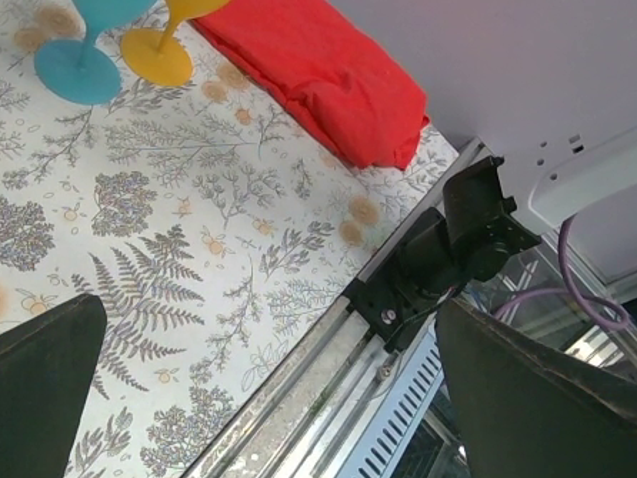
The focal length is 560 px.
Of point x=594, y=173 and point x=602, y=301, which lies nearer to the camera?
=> point x=594, y=173
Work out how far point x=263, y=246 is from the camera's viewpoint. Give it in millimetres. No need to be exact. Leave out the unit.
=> 507
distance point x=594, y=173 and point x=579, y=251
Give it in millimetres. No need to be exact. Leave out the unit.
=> 442
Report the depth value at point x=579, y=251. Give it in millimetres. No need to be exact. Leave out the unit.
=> 829
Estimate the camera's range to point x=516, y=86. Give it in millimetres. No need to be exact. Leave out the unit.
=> 771
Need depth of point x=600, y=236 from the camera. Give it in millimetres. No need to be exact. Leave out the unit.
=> 807
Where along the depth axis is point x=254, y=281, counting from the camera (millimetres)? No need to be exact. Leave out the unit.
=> 483
